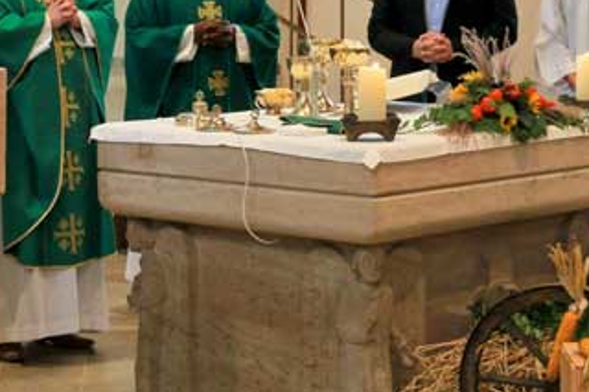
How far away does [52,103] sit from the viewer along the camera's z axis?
6.61 m

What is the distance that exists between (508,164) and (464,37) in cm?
52

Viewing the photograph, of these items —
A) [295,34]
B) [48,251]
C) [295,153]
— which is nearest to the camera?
[295,153]

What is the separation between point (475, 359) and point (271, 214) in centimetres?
70

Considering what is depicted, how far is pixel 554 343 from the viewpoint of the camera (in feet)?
15.6

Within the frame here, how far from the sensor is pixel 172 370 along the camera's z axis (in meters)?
5.44

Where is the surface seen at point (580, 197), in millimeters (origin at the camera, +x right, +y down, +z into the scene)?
(895, 6, 5477)

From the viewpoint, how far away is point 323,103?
5582 millimetres

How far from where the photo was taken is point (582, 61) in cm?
566

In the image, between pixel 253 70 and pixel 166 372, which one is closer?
pixel 166 372

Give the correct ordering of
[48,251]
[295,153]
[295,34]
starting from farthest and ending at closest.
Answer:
1. [295,34]
2. [48,251]
3. [295,153]

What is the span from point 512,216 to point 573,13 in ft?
7.73

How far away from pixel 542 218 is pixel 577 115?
38cm

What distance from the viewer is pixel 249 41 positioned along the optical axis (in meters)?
7.23

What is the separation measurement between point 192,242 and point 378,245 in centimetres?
70

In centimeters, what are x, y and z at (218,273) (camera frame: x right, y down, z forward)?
(-23, 23, 527)

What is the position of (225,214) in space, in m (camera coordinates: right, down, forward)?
(-0.20, 0.05, 5.09)

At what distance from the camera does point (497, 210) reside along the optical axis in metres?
5.15

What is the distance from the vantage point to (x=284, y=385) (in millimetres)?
5151

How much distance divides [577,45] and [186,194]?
275 centimetres

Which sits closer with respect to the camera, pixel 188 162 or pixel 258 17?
pixel 188 162

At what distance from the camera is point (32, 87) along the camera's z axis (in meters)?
6.57

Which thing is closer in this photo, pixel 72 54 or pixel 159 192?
pixel 159 192
